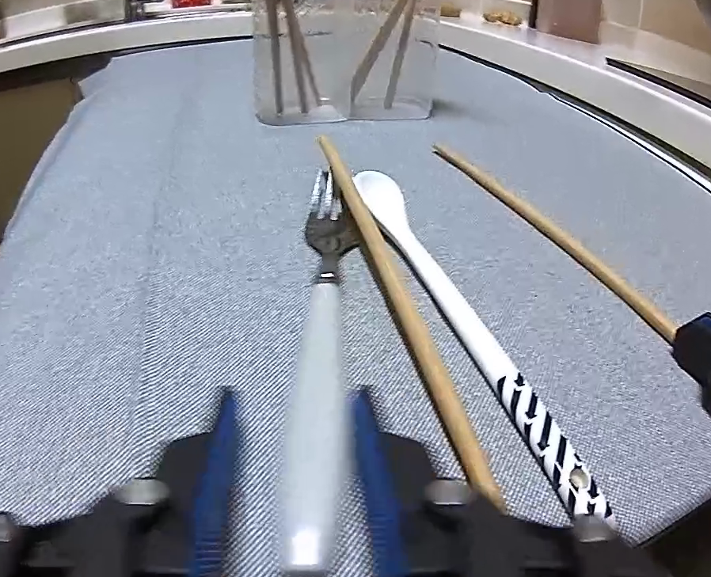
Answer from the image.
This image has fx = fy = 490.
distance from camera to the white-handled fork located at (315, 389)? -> Estimated at 5.2 in.
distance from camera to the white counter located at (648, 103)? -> Estimated at 14.0 in.
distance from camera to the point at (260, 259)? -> Estimated at 7.5 in.
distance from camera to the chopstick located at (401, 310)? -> Estimated at 6.4 in.
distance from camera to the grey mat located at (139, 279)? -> Estimated at 6.8 in.
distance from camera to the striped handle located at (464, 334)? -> Estimated at 6.3 in.
